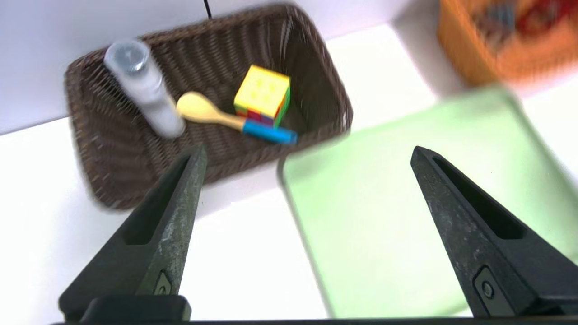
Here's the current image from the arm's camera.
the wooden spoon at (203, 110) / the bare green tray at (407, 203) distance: 315 mm
